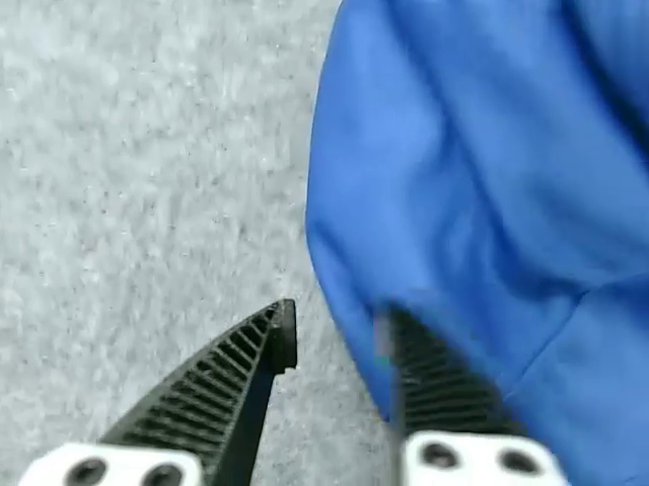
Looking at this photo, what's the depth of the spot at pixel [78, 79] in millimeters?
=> 241 millimetres
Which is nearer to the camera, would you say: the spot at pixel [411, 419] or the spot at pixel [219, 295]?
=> the spot at pixel [411, 419]
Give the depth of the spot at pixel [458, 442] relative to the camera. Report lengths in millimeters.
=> 75 millimetres
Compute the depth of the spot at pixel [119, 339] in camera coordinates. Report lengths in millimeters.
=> 189 millimetres
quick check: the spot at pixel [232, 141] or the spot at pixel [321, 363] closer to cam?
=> the spot at pixel [321, 363]
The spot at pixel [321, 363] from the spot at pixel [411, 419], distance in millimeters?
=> 103 millimetres
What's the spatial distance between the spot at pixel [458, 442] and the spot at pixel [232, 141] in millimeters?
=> 179 millimetres
